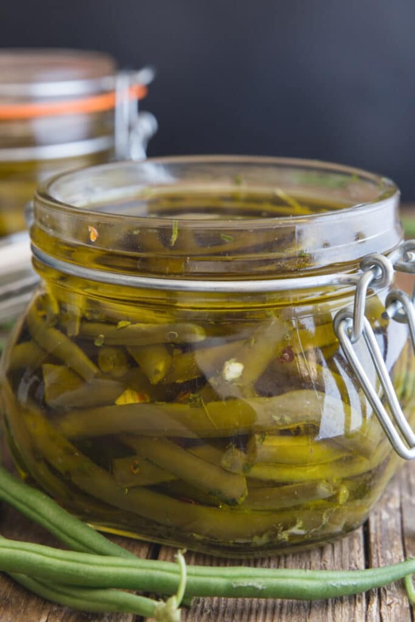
Q1. In three-dimensional space, how far apart are the jar neck at (x=215, y=219) and the pickled green bean at (x=166, y=503) in cm?
A1. Approximately 7.9 centimeters

Q2. Compared with the pickled green bean at (x=166, y=503), is the metal wire clasp at (x=131, y=118) closer to the camera? (yes/no)
A2. No

Q3. If I'm looking through this camera, how far away is the fresh green bean at (x=88, y=597) in cm?
A3. Approximately 30.6 centimeters

Q4. Please compare the spot at (x=353, y=183) and the spot at (x=270, y=486) and say which is nearer to the camera.
A4. The spot at (x=270, y=486)

Q5. Can you tell if the spot at (x=15, y=304) is closer to the camera than the jar neck at (x=215, y=219)? (yes/no)
A5. No

Q6. depth of the spot at (x=360, y=472)
Answer in cm.
A6. Approximately 32.7 centimeters

Q7. what is distance between the metal wire clasp at (x=131, y=118) and the fresh green bean at (x=88, y=597)
Answer in cm.
A7. Approximately 28.6 centimeters

Q8. From the spot at (x=360, y=472), how far is the spot at (x=353, y=183) in cm?
A8. Approximately 9.2 centimeters

